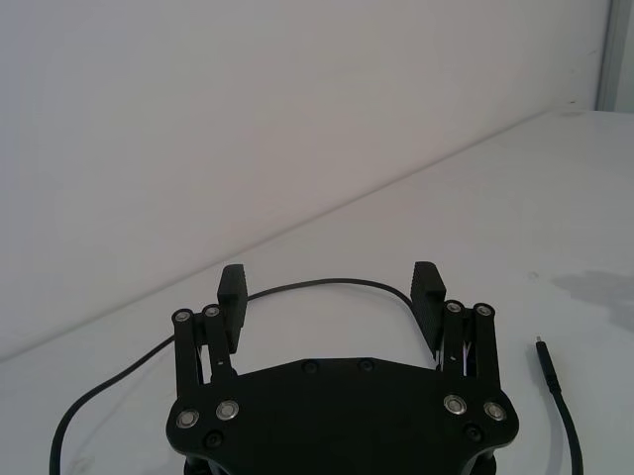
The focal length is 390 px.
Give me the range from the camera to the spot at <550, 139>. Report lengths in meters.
~0.584 m

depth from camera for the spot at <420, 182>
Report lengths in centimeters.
~56.1 cm

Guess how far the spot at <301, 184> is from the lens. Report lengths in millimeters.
~517 mm

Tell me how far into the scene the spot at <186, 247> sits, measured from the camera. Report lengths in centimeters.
~46.3 cm

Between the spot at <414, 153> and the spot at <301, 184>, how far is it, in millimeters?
~199 mm

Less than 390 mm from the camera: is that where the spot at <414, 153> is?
No

